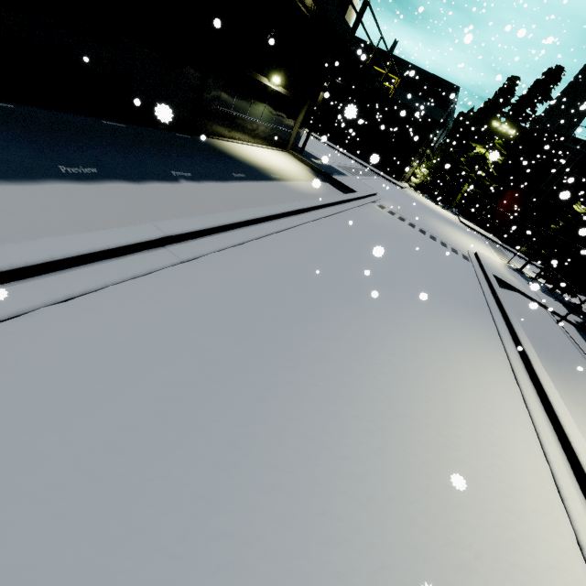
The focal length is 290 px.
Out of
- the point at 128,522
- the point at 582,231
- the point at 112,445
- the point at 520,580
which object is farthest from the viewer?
the point at 582,231

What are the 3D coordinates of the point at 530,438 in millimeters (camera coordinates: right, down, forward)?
(4147, 2533, 5113)

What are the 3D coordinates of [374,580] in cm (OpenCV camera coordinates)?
(68, 237, 242)

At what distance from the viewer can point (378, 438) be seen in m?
3.61

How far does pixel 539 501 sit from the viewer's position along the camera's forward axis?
13.1 ft

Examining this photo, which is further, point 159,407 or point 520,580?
point 520,580

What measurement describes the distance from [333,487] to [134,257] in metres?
3.77

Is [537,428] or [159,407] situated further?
[537,428]

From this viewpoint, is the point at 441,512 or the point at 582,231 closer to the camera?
the point at 441,512

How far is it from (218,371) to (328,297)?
121 inches

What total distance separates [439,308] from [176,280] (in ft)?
23.3

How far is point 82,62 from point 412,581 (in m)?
11.0

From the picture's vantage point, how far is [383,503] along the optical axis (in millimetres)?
2963

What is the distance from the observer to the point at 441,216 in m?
29.6

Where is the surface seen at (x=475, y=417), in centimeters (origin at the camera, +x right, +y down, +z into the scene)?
(303, 206, 486)

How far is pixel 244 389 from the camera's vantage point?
3.30 meters

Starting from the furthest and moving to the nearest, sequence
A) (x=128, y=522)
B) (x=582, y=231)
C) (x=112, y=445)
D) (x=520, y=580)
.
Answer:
(x=582, y=231), (x=520, y=580), (x=112, y=445), (x=128, y=522)

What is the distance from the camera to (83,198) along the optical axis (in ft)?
16.8

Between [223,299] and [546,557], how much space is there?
497 centimetres

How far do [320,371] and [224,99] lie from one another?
38.7 ft

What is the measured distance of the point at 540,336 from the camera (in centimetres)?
1125

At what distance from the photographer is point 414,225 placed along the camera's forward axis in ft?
57.9

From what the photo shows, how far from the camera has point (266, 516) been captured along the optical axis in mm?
2436
